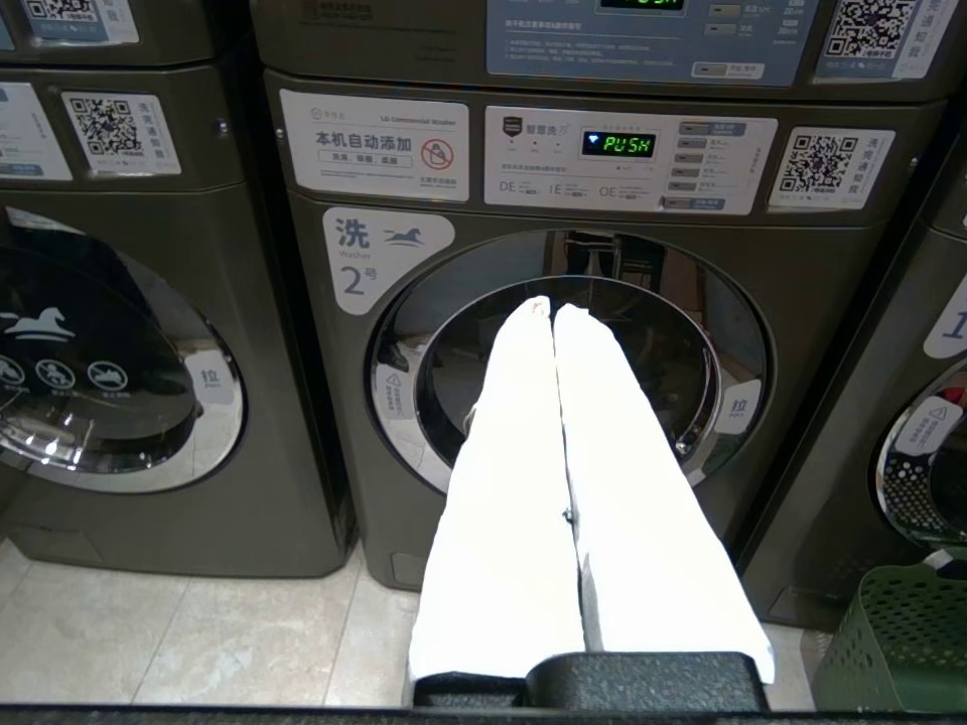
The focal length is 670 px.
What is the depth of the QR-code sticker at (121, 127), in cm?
72.9
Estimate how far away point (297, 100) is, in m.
0.65
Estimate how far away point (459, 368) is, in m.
0.90
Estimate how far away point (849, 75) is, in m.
0.60
